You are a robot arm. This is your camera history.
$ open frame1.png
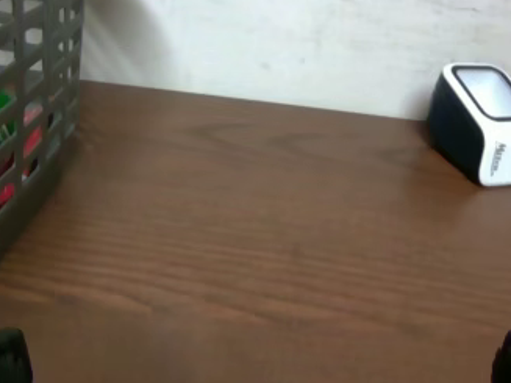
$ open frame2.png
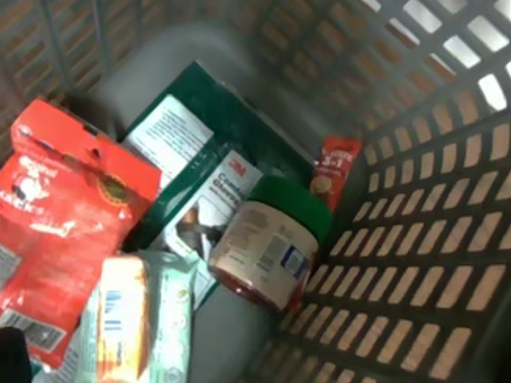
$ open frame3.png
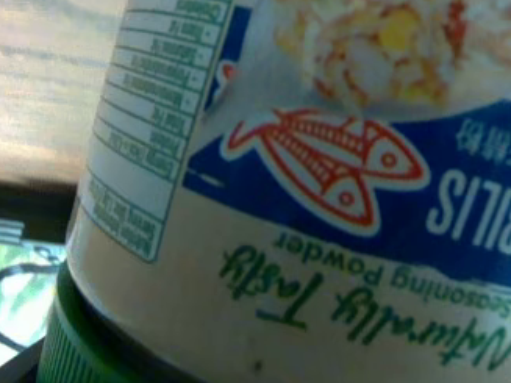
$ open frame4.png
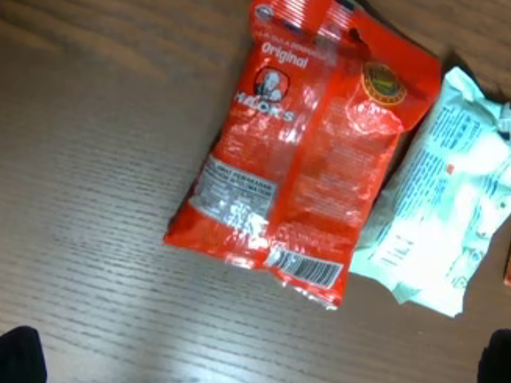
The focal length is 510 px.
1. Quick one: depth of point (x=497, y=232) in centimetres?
That's 32.2 centimeters.
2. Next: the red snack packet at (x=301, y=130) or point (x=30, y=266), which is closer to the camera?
The red snack packet at (x=301, y=130), by the look of it.
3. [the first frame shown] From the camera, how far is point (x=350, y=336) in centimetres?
The camera is 32.1 centimeters from point (x=350, y=336).
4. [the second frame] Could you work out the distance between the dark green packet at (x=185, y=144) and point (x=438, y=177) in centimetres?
They're about 19.6 centimeters apart.
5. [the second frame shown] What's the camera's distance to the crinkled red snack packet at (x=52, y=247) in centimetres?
It's roughly 34.2 centimeters from the lens.
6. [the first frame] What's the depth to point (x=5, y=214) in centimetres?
33.0 centimeters, roughly.
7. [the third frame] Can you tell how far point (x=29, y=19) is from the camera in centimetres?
About 14.2 centimeters.
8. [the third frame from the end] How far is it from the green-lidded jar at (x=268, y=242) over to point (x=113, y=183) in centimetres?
Approximately 11.8 centimeters.
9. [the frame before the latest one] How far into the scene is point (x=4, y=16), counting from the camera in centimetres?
I'd say 14.2 centimeters.
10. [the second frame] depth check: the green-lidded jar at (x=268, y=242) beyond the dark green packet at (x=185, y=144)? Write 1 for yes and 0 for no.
0
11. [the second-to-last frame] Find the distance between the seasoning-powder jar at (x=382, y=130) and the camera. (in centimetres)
5.3 centimeters, roughly.
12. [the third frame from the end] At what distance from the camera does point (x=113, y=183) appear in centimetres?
Approximately 36.4 centimeters.
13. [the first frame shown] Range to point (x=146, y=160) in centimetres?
Close to 47.0 centimeters.
